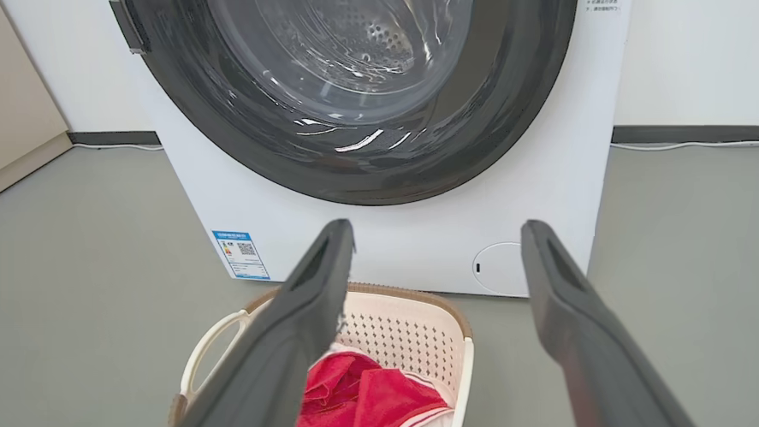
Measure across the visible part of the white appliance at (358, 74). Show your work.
True span ~ 62.6 cm
Opposite edges: (133, 74), (619, 74)
Span in the image = 619 - 133 = 486 px
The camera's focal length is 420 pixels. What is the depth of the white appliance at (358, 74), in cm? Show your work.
Distance from the camera = focal length * true span / span in the image = 420 * 62.6 / 486 = 54.1 cm
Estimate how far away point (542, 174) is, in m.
0.560
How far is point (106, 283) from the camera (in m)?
0.845
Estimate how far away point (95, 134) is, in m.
1.469
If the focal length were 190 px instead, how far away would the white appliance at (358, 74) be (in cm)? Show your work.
Distance from the camera = focal length * true span / span in the image = 190 * 62.6 / 486 = 24.5 cm
